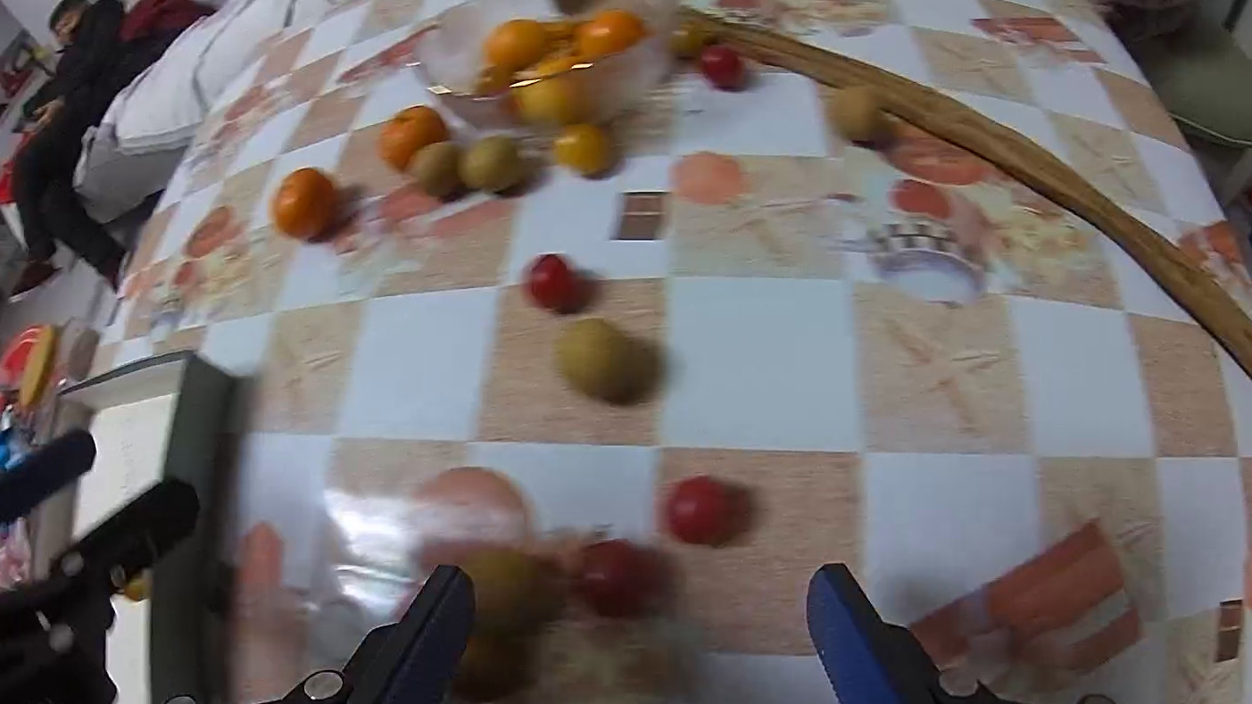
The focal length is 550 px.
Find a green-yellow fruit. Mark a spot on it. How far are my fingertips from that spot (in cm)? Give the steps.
Where the fingertips would meet: at (643, 583), depth ≈ 12.9 cm
Green-yellow fruit: at (604, 360), depth ≈ 16.7 cm
Ahead = object depth - fingertip depth = 16.7 - 12.9 = 3.8 cm
Right of the fingertips ≈ -1.2 cm
Down from the fingertips ≈ -5.8 cm
Straight-line distance = √(ahead² + right² + down²) = √(3.8² + (-1.2)² + (-5.8)²) = 7.0 cm
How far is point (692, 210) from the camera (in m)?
0.202
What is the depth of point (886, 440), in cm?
16.5
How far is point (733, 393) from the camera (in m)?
0.178
